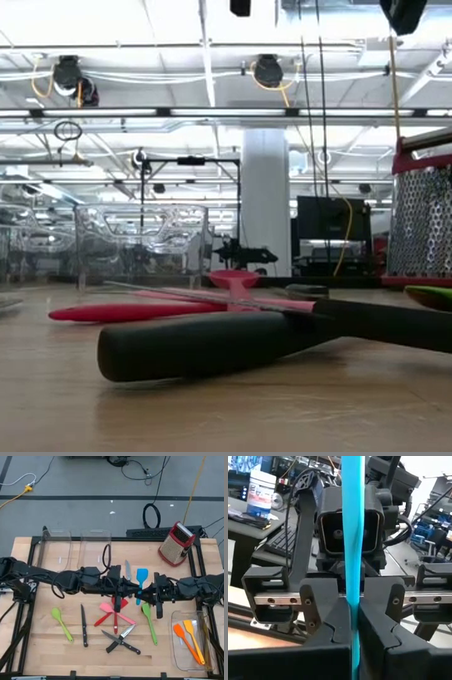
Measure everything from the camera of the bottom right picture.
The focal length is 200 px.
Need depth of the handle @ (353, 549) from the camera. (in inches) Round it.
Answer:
3 inches
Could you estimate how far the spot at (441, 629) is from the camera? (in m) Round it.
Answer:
2.75 meters
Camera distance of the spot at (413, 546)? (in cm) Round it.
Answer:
566 centimeters
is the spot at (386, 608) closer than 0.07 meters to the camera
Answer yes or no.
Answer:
no
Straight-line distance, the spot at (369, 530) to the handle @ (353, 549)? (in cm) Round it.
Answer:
9 centimeters
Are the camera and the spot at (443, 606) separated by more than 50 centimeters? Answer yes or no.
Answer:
no
